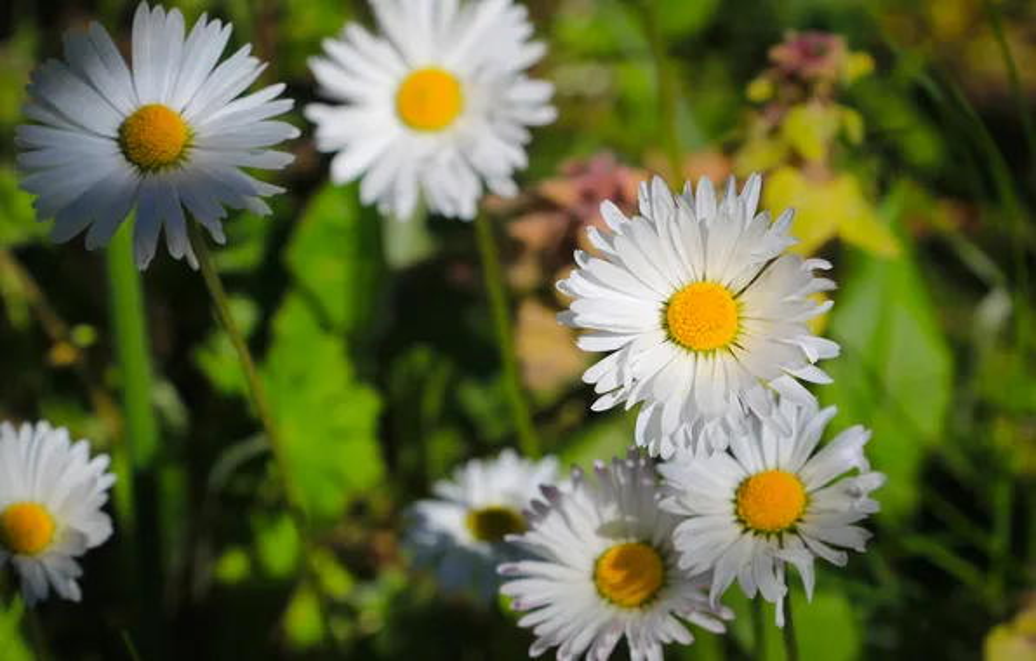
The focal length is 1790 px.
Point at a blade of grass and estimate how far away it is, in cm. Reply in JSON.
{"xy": [134, 435], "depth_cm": 21.2}
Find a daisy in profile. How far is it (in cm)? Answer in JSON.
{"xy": [697, 315], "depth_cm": 16.0}
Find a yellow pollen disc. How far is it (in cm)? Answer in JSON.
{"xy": [630, 574], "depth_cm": 16.6}
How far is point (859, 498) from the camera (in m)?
0.158
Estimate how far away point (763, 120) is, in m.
0.210
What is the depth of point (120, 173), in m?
0.168
